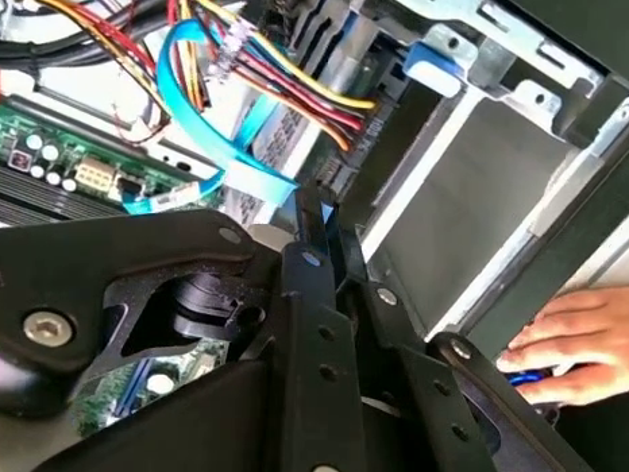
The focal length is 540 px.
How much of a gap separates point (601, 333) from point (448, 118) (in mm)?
327

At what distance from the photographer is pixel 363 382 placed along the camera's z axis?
0.108 m

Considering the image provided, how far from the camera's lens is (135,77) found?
22.4 centimetres

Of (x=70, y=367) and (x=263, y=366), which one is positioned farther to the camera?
(x=263, y=366)

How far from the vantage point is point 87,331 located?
71 mm

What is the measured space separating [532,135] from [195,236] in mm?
172

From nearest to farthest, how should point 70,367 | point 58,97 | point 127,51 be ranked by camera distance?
point 70,367, point 127,51, point 58,97

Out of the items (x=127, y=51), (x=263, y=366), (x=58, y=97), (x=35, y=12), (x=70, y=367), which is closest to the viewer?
(x=70, y=367)

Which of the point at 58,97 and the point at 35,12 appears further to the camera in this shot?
the point at 58,97

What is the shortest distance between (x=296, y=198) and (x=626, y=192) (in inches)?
4.29

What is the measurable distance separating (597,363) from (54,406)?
44.8 centimetres

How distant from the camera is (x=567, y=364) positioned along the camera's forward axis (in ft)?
1.412

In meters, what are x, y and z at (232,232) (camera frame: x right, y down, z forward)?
(-0.018, -0.001, 0.116)

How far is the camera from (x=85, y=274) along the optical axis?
8.1cm

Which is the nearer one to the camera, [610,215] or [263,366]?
[263,366]

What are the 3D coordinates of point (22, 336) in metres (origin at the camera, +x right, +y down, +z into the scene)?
(-0.037, 0.013, 0.065)

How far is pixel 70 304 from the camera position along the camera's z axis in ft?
0.241

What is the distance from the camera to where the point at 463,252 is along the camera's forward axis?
0.248 m

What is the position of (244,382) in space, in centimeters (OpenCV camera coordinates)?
(-1.1, 2.3, 8.2)

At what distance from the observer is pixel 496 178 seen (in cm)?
24.4

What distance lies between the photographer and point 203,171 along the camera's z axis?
327 millimetres

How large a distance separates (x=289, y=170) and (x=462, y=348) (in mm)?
90

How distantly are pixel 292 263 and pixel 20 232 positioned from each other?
2.13 inches
